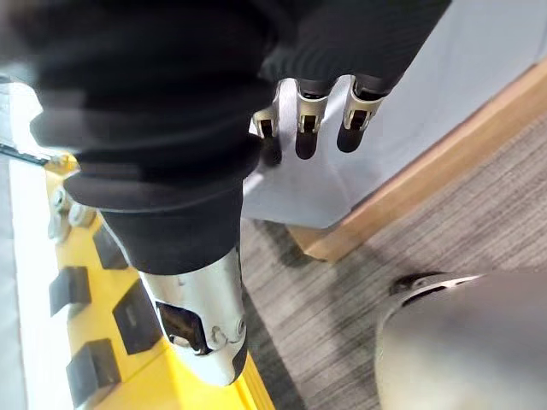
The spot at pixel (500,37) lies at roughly 0.24 meters from the camera.
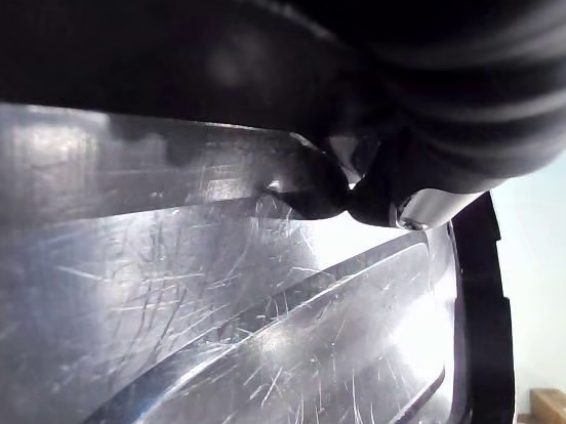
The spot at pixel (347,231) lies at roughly 0.12 meters from the camera.
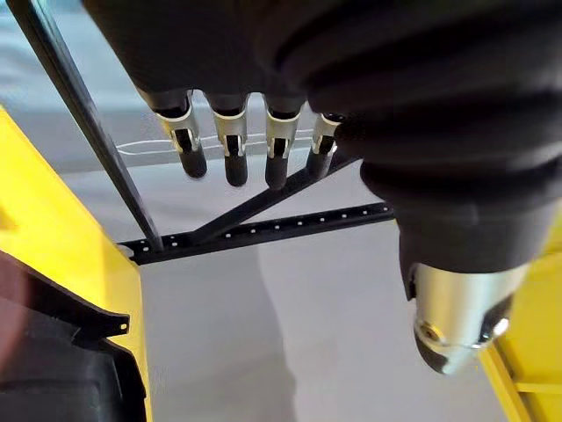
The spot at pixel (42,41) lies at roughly 0.22 meters from the camera.
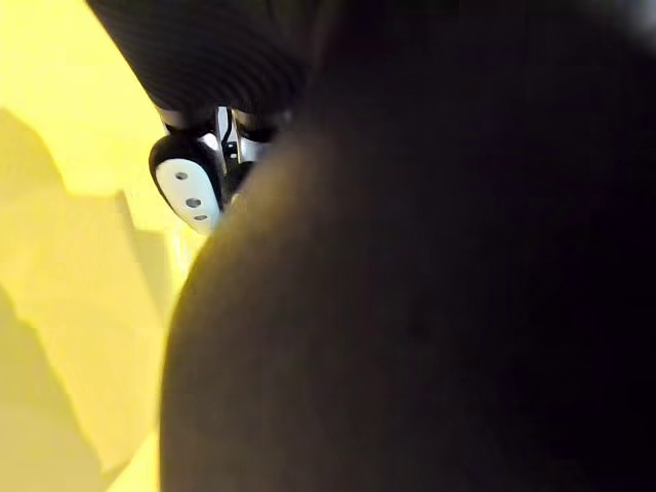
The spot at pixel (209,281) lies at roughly 0.09 meters from the camera.
